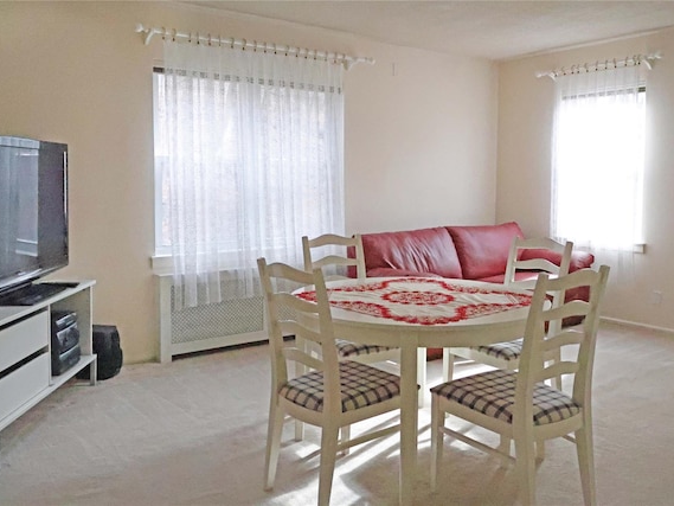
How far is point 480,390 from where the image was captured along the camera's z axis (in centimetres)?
251

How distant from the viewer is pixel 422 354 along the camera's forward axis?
11.3 ft

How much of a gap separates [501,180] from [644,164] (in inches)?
58.5

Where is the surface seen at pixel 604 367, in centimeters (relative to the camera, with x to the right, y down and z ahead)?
(174, 75, 446)

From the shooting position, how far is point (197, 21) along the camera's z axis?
4.59 meters

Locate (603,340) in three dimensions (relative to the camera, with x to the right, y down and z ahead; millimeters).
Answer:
(2030, 668, 5219)

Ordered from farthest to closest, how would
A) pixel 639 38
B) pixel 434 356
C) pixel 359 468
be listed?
pixel 639 38, pixel 434 356, pixel 359 468

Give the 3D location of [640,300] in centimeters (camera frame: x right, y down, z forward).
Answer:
(251, 39, 567)

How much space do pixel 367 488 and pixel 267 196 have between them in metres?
2.62

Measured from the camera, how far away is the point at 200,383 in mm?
4089

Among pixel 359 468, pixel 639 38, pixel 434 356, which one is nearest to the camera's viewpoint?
pixel 359 468

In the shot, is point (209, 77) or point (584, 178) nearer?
point (209, 77)

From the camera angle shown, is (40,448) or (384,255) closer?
(40,448)

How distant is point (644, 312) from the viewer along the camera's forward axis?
5.65 meters

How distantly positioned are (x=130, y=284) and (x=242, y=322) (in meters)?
0.86

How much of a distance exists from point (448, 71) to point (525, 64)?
2.56 ft

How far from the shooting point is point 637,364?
4.55 meters

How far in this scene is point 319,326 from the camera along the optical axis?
8.21ft

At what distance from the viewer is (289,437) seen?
3.19 metres

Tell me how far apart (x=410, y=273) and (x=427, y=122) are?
1.64 meters

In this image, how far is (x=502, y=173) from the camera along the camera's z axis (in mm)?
6697

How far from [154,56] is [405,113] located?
232cm

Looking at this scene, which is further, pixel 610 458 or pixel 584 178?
pixel 584 178
